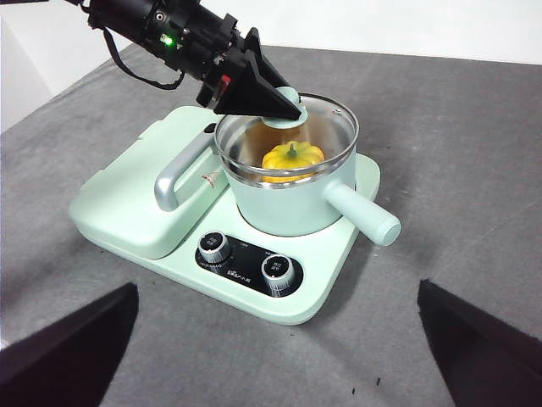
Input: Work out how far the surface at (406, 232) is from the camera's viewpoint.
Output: 48.3 centimeters
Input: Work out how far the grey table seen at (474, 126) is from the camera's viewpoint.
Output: 59.3 centimeters
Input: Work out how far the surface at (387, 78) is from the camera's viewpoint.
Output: 72.5 centimeters
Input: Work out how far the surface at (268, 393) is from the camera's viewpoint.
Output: 38.0 centimeters
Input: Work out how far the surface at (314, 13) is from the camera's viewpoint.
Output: 80.7 centimeters
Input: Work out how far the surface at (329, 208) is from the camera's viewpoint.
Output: 41.6 centimeters
